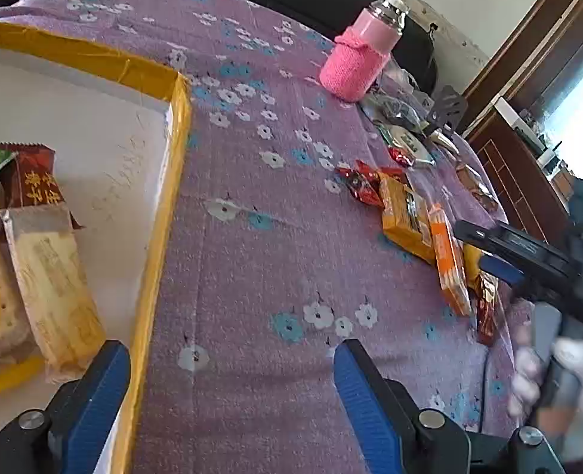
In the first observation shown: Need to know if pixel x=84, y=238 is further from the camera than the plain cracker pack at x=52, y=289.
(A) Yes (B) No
A
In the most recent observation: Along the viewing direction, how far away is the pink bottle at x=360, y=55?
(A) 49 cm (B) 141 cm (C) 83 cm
A
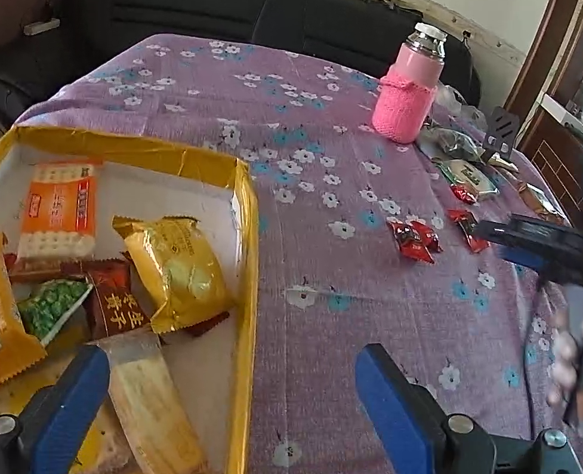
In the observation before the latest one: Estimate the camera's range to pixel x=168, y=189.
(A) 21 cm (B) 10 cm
A
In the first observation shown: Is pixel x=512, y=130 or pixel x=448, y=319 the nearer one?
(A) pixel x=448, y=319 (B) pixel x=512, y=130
A
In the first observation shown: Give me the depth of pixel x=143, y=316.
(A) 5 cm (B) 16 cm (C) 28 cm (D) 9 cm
B
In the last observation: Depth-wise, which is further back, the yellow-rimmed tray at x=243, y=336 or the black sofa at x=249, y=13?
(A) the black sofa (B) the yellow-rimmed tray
A
